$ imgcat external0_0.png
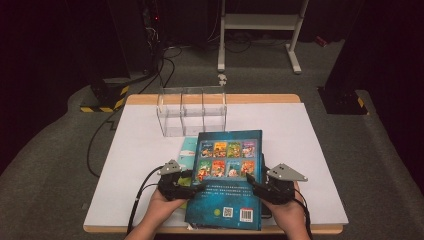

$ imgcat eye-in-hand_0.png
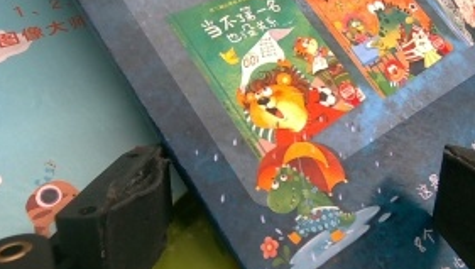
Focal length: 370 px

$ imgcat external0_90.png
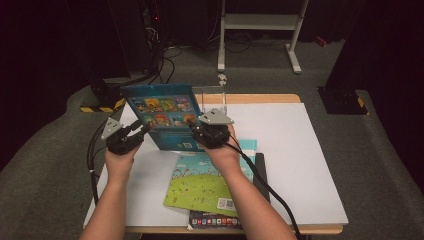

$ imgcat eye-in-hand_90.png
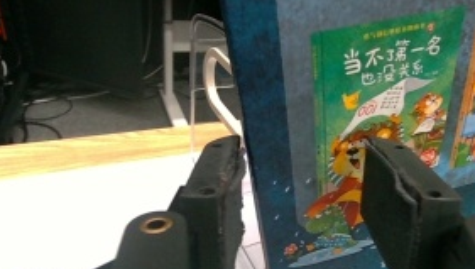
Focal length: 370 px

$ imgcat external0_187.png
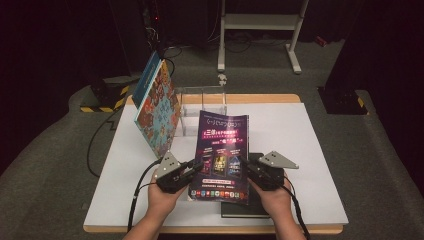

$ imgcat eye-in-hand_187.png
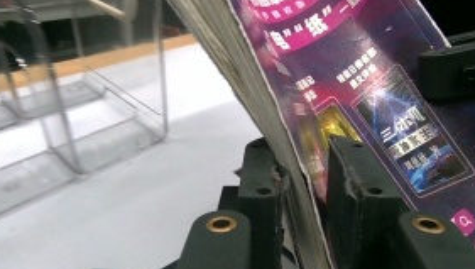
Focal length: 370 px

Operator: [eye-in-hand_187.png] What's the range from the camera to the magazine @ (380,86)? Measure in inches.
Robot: 7 inches.
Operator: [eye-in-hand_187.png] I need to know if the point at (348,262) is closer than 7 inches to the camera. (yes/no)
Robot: Yes.
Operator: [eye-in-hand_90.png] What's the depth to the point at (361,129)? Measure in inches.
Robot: 4 inches.
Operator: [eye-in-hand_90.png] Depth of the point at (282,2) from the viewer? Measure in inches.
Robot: 3 inches.
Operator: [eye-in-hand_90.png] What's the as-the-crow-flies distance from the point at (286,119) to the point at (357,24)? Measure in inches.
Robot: 1 inch.
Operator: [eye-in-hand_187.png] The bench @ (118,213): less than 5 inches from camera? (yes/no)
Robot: No.
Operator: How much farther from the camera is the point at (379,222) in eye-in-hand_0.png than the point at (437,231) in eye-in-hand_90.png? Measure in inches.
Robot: 1 inch.
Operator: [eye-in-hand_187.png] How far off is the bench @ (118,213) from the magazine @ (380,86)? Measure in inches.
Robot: 8 inches.
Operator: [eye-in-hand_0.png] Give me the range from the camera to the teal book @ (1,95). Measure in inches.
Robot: 5 inches.
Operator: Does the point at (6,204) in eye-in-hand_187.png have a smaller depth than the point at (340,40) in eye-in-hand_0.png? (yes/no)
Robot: No.
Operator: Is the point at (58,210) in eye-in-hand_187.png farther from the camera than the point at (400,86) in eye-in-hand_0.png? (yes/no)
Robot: Yes.
